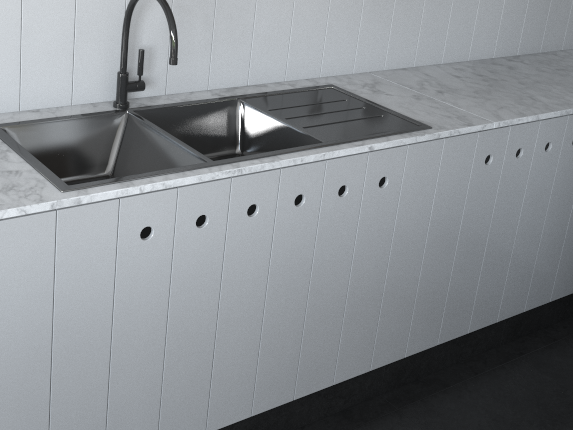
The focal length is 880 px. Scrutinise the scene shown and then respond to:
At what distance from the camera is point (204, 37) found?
8.60 feet

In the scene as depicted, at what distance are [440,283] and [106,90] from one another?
4.00ft

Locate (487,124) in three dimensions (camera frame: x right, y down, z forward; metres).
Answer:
(0.61, -0.28, 2.71)

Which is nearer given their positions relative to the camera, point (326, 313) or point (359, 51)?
point (326, 313)

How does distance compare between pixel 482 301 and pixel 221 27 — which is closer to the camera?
pixel 221 27

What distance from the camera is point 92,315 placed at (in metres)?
2.04

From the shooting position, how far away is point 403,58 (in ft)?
10.5

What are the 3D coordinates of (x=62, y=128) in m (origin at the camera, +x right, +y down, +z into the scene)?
(-0.60, -0.23, 2.31)

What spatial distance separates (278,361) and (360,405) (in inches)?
17.9

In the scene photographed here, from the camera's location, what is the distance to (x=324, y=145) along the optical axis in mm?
2352

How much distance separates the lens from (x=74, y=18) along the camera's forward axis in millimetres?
2327

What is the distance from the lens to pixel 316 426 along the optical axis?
2734 millimetres

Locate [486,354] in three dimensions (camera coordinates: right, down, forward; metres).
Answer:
(0.70, 0.48, 3.22)

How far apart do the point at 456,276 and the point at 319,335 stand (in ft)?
1.90

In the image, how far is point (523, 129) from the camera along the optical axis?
284cm

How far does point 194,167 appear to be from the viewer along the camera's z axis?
211 cm

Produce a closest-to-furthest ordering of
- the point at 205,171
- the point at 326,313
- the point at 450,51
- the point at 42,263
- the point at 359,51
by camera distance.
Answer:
the point at 42,263 < the point at 205,171 < the point at 326,313 < the point at 359,51 < the point at 450,51

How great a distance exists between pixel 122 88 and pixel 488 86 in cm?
136

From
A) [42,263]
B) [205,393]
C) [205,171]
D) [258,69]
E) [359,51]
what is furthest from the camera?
[359,51]

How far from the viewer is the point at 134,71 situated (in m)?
2.51

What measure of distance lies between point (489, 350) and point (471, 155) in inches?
33.7

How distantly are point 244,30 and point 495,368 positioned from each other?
4.76 ft
